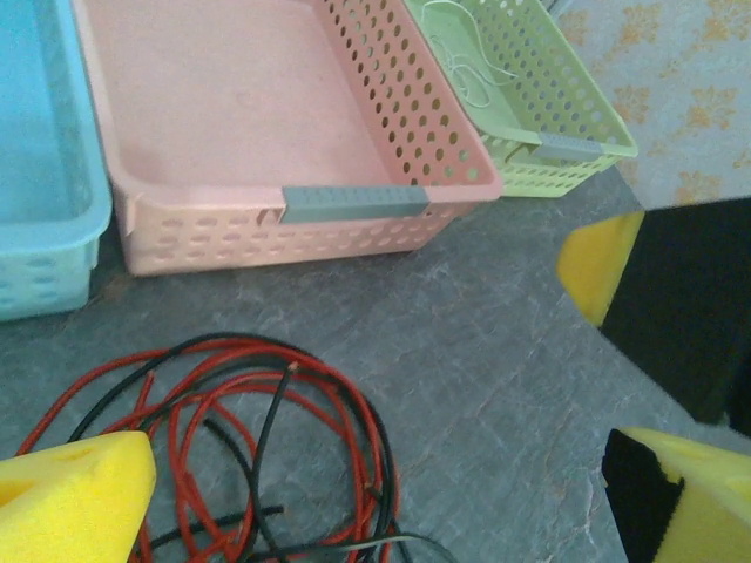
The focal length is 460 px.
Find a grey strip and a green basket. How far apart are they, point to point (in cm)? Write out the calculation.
Grey strip: at (343, 202), depth ≈ 21.0 cm
Green basket: at (505, 87), depth ≈ 50.6 cm
Difference in the image plane ≈ 24.1 cm
Depth difference = 50.6 − 21.0 = 29.6 cm
Straight-line distance = √(difference in the image plane² + depth difference²) = √(24.1² + 29.6²) = 38.2 cm
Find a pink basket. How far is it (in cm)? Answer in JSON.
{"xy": [277, 131], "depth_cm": 32.6}
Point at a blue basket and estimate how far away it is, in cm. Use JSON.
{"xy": [55, 204], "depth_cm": 23.3}
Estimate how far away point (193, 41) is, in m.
0.33
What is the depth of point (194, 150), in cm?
28.6
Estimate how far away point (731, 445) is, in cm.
39.8
